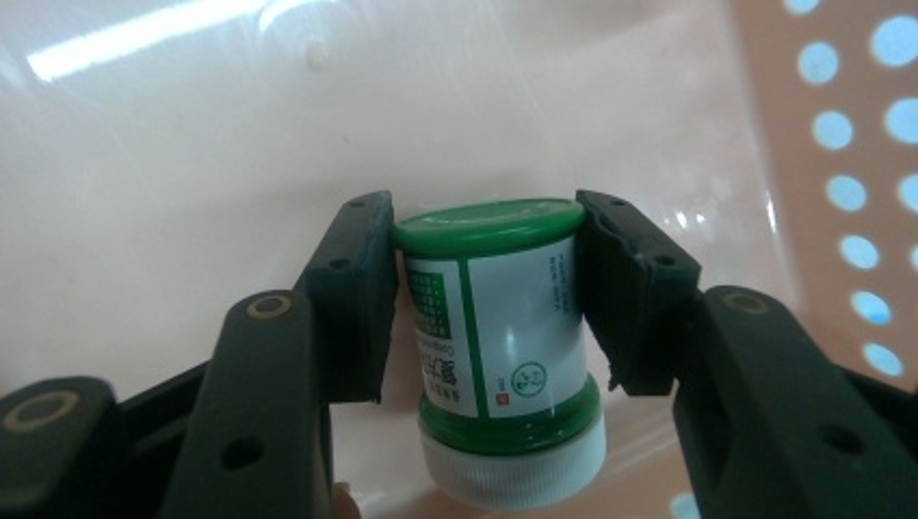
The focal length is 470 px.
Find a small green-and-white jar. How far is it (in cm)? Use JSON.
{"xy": [503, 334], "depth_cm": 8.9}
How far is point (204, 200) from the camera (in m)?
0.108
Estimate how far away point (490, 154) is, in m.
0.115
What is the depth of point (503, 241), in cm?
8.5
